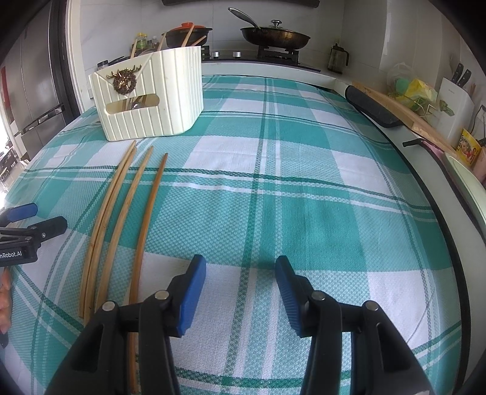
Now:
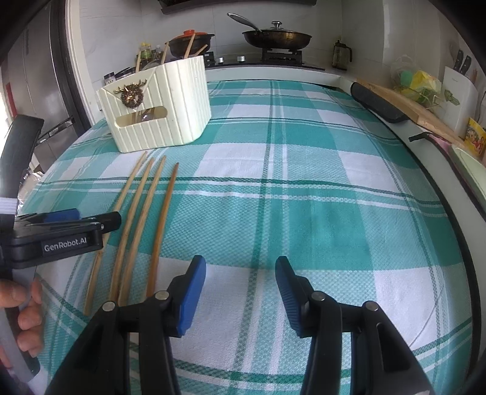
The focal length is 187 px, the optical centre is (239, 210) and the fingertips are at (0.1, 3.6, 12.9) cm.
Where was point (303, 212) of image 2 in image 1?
[297, 209]
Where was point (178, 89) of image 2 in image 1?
[172, 78]
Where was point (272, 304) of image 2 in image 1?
[264, 305]
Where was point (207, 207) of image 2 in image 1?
[196, 200]
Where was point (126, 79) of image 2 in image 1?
[121, 64]
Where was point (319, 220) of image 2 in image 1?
[313, 218]
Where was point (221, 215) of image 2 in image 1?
[211, 210]
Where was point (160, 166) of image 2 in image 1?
[147, 155]
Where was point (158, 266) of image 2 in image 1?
[142, 262]
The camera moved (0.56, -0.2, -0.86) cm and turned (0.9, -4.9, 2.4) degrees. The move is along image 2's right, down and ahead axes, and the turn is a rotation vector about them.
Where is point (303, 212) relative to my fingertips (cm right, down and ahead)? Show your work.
Same point in image 1: (297, 209)
Lens distortion: too large to triangulate
Depth by eye ≈ 16.1 cm
Right of the camera ≈ 5.8 cm
Down from the camera ≈ 0.2 cm
From the fingertips = (right, down, depth) - fingertips = (5.8, 0.2, 16.1) - (0.1, 3.6, 12.9) = (5.7, -3.4, 3.2) cm
Is that point where the fingertips would close? no
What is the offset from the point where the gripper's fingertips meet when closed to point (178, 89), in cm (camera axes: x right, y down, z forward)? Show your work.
Same point in image 1: (172, 78)
Lens distortion: too large to triangulate
Depth by eye ≈ 19.2 cm
Right of the camera ≈ -7.8 cm
Down from the camera ≈ -15.3 cm
From the fingertips = (right, down, depth) - fingertips = (-7.8, -15.3, 19.2) - (0.1, 3.6, 12.9) = (-7.9, -18.9, 6.3) cm
Is that point where the fingertips would close? no
